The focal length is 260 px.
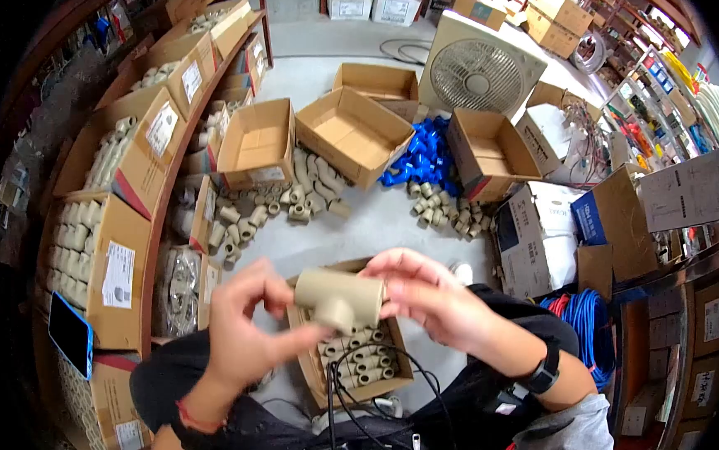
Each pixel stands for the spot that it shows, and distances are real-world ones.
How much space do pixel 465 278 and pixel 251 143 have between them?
77.1 centimetres

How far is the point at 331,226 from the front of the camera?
2.335 ft

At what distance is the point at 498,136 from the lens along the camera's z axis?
2.520 feet

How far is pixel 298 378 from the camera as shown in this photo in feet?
1.70

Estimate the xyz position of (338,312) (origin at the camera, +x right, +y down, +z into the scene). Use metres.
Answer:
(-0.014, 0.057, 0.159)

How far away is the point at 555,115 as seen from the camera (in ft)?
1.90

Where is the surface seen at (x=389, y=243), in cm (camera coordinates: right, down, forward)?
(8.5, 5.0, 70.7)

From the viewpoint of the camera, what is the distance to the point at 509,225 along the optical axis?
25.32 inches

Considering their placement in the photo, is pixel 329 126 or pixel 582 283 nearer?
pixel 582 283

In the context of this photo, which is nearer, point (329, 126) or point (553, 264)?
point (553, 264)

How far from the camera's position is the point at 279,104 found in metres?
0.73

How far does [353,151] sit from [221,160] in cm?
37.4

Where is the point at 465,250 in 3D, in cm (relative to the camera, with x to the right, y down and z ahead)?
(32.0, 7.4, 72.5)

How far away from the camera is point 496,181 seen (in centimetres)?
61.7

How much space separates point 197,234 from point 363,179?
0.46 meters

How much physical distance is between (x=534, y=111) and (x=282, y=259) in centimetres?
92.2

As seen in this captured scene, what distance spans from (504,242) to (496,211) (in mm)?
103

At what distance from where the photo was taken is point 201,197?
0.59 metres

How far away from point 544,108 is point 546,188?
0.999 feet

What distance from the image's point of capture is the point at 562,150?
552mm
